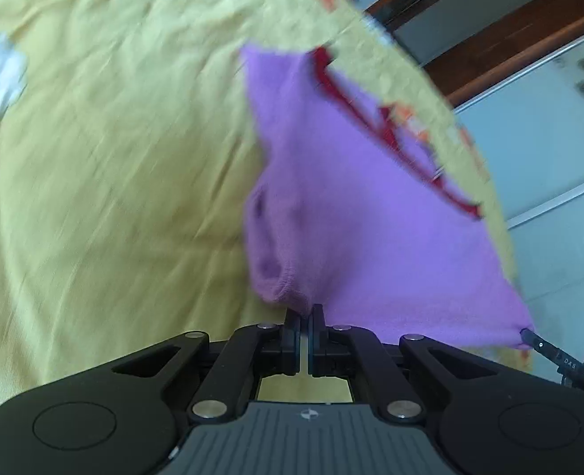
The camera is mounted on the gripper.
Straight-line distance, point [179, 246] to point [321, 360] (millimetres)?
Approx. 98 millimetres.
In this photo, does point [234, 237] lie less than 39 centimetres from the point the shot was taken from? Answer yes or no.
Yes.
